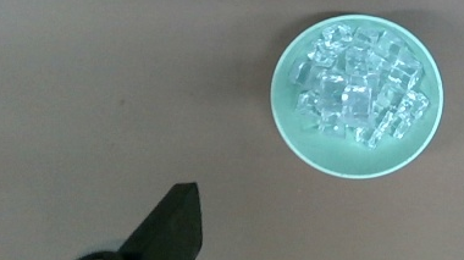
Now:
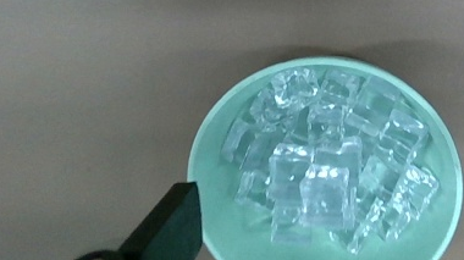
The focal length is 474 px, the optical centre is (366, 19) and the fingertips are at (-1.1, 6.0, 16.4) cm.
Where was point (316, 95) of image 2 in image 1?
[351, 42]
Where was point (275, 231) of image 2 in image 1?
[321, 130]
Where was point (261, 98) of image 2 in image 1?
[315, 43]
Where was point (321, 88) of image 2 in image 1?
[354, 37]
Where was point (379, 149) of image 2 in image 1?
[390, 79]
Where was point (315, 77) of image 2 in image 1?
[350, 30]
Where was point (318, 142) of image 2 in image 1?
[351, 72]
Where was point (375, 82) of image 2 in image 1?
[388, 36]
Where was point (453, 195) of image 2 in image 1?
[436, 109]
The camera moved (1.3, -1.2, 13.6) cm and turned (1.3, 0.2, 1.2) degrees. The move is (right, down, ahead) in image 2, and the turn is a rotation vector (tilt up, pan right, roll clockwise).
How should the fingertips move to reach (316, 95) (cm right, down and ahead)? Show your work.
In image 1: (351, 42)
Lens distortion: small
Corrected for the turn = (351, 42) rotated by (-1.3, -0.2, -1.2) degrees = (350, 53)
Disparity in y = 53 - 95 = -42 px
Pixels from centre = 53 - 19 = 34 px
Depth = (focal length * move down - pixels from centre * move ahead) / disparity = (474 * (-1.2) - 34 * 13.6) / (-42) = (-568.8 - 462.4) / (-42) = -1031.2 / (-42) = 24.6 cm
Right of the camera = (x - centre x) * depth / focal length = (316 - 366) * 24.6 / 474 = -2.6 cm
Down from the camera = (y - centre y) * depth / focal length = (95 - 19) * 24.6 / 474 = 3.9 cm
Offset = (right, down, depth) - fingertips = (-2.6, 3.9, 24.6) - (-1.1, 6.0, 16.4) = (-1.5, -2.1, 8.2) cm
Between the fingers? no
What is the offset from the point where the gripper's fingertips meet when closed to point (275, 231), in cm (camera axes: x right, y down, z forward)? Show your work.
In image 1: (321, 130)
Lens distortion: small
Corrected for the turn = (321, 130) rotated by (-1.3, -0.2, -1.2) degrees = (322, 142)
Disparity in y = 142 - 231 = -89 px
Pixels from centre = 142 - 19 = 123 px
Depth = (focal length * move down - pixels from centre * move ahead) / disparity = (474 * (-1.2) - 123 * 13.6) / (-89) = (-568.8 - 1672.8) / (-89) = -2241.6 / (-89) = 25.2 cm
Right of the camera = (x - centre x) * depth / focal length = (275 - 366) * 25.2 / 474 = -4.8 cm
Down from the camera = (y - centre y) * depth / focal length = (231 - 19) * 25.2 / 474 = 11.3 cm
Offset = (right, down, depth) - fingertips = (-4.8, 11.3, 25.2) - (-1.1, 6.0, 16.4) = (-3.7, 5.3, 8.8) cm
Between the fingers? no
